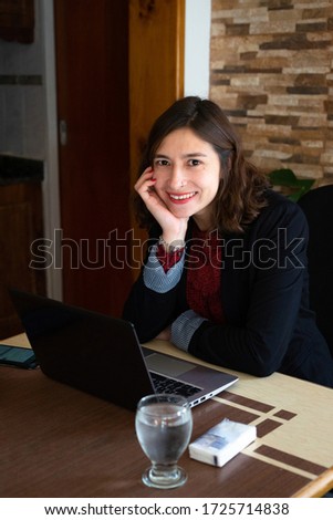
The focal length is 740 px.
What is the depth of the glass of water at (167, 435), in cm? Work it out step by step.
Edges: (163, 394), (163, 488)
Real size ~ 13.4 cm
Size in pixels = 488 - 394 = 94 px
Depth = focal length * real size / size in pixels = 740 * 13.4 / 94 = 105.5 cm
